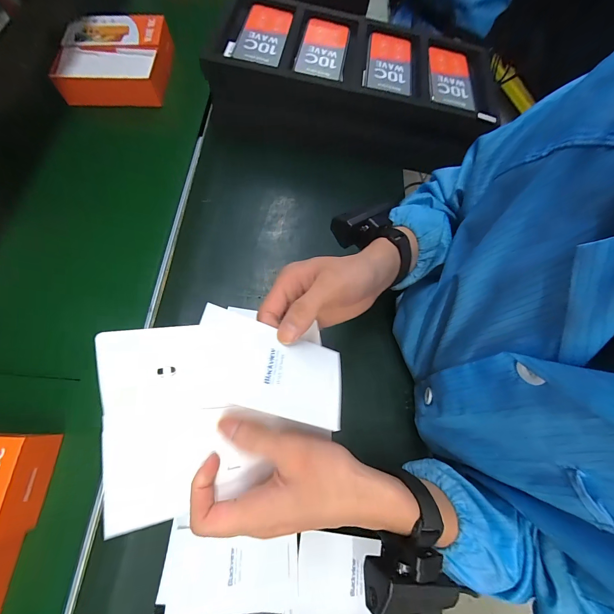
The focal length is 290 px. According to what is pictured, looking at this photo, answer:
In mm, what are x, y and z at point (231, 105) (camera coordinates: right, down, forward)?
(-137, -362, 518)

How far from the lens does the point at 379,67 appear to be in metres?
0.493

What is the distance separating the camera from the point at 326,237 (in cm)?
49.6

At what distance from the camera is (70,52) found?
573mm

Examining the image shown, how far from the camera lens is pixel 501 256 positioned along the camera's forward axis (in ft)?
0.809

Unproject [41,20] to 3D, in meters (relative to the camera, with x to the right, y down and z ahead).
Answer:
(-0.704, -0.759, 0.761)

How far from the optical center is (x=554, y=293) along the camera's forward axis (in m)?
0.203

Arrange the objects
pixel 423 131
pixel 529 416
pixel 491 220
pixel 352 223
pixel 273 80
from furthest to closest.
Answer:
1. pixel 423 131
2. pixel 273 80
3. pixel 352 223
4. pixel 491 220
5. pixel 529 416

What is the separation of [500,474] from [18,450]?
484 mm

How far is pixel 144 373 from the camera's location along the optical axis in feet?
0.694

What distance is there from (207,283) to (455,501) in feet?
1.317

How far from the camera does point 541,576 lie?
249 millimetres

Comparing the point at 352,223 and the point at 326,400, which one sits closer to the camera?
the point at 326,400

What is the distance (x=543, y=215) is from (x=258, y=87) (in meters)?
0.462

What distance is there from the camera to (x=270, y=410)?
199 mm

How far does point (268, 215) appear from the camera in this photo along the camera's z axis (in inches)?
19.58

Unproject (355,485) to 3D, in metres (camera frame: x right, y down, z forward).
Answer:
(0.035, 0.130, 0.211)

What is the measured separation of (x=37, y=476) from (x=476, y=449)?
1.543ft

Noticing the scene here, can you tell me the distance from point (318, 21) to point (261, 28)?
10.3 centimetres

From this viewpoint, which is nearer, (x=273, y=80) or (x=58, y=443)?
(x=58, y=443)

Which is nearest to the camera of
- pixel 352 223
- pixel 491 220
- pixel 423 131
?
pixel 491 220

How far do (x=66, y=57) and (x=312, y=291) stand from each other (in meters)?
0.770

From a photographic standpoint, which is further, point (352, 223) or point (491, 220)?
point (352, 223)
